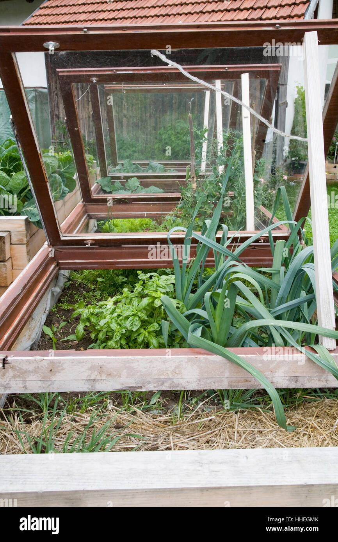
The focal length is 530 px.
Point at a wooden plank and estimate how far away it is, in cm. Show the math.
Pixel: (247, 154)
Endpoints: (244, 73), (250, 230)
Size in the image = √((250 - 244)² + (230 - 73)²) = 157 px
Real size ≈ 74.6 cm
Depth = focal length × real size / size in the image = 530 × 74.6 / 157 = 251.8 cm
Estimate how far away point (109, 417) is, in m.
1.883
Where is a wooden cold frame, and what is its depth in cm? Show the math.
Pixel: (152, 85)
Endpoints: (69, 129), (279, 75)
Size in the image = √((279 - 69)² + (129 - 75)²) = 217 px
Real size ≈ 95.5 cm
Depth = focal length × real size / size in the image = 530 × 95.5 / 217 = 233.2 cm
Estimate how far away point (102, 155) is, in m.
2.714
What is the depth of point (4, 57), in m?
1.963
